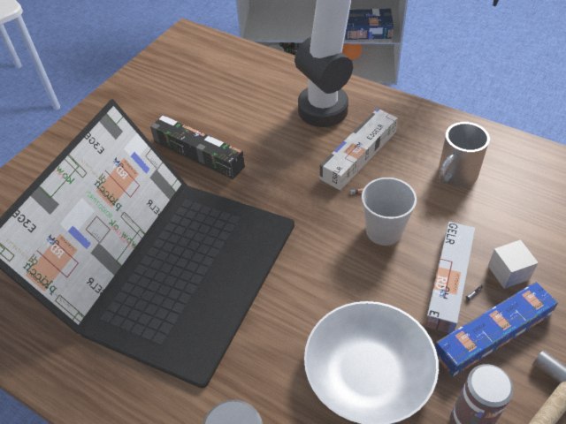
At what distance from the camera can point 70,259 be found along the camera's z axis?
3.008 ft

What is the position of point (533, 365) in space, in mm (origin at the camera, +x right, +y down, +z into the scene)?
(356, 218, 854)

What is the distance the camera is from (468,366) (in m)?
0.860

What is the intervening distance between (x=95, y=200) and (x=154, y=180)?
122 mm

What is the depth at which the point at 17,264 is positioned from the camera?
2.809ft

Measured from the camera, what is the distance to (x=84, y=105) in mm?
1274

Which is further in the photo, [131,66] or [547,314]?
[131,66]

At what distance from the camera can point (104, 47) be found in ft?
9.051

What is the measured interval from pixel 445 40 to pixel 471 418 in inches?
88.47

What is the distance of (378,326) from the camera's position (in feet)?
2.954

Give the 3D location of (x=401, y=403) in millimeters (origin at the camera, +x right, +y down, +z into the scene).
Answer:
(162, 263, 824)

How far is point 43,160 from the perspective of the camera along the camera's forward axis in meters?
1.175

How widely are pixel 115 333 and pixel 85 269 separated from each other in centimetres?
11.0

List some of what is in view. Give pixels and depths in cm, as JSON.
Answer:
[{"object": "laptop", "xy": [139, 251], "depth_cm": 100.9}, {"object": "cup", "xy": [388, 204], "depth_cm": 102.2}, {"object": "box", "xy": [198, 147], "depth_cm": 111.6}, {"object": "cube", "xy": [512, 264], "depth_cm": 91.9}]

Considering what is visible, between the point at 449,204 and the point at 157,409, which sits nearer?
the point at 157,409

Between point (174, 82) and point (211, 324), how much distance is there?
0.616 metres

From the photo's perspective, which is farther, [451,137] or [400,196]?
[451,137]

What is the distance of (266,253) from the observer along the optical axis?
3.266 ft
